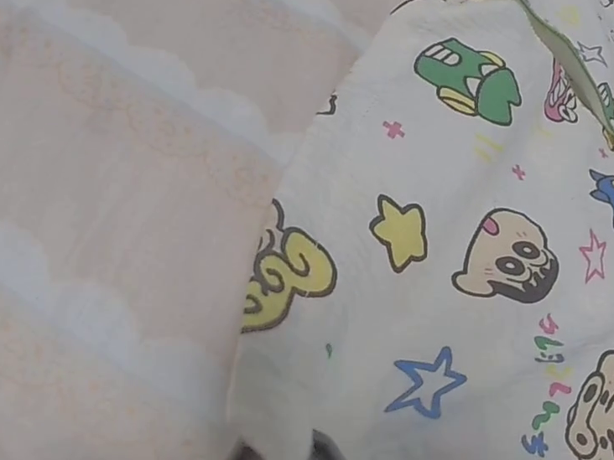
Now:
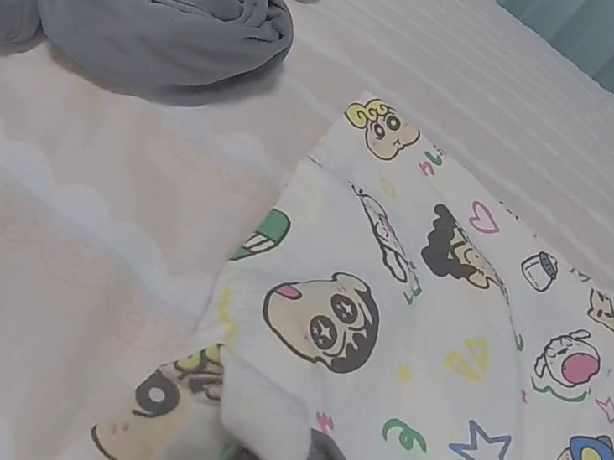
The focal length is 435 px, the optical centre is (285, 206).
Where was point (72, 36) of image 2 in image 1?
out of view
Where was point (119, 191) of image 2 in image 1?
out of view
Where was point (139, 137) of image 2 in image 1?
out of view
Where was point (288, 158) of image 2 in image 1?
out of view
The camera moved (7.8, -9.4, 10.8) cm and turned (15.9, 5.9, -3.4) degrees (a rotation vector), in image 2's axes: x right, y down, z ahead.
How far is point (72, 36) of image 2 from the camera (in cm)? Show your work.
Same point in image 1: out of view, so can't triangulate
Depth by eye ≈ 17.5 cm
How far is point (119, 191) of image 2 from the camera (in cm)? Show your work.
Same point in image 1: out of view, so can't triangulate
Depth by eye ≈ 16.1 cm
